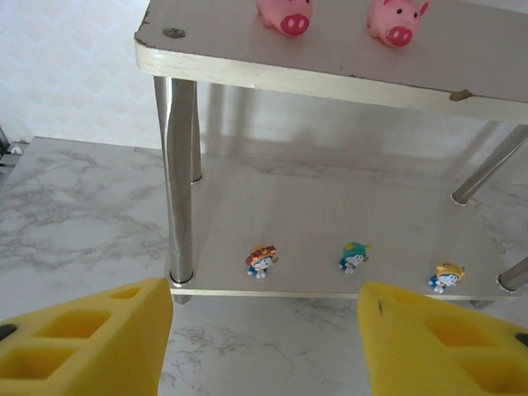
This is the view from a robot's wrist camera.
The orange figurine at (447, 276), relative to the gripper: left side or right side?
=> Right.
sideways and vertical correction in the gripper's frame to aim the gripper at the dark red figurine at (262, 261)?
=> The gripper should go 0.5 centimetres to the left and 17.7 centimetres down.
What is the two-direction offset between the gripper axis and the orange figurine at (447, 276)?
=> To center the orange figurine at (447, 276) on the tool axis, the gripper moves 23.3 centimetres to the right and 22.1 centimetres down.
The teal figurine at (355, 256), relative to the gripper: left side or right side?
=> Right.
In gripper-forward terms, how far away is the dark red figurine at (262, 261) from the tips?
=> Close to 22.1 centimetres.
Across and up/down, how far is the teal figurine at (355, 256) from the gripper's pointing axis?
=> To center the teal figurine at (355, 256) on the tool axis, the gripper moves 11.0 centimetres to the right and 19.2 centimetres down.
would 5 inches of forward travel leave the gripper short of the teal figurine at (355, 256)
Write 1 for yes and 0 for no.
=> 1
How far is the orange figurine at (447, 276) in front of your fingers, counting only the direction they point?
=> Estimated 24.5 centimetres.
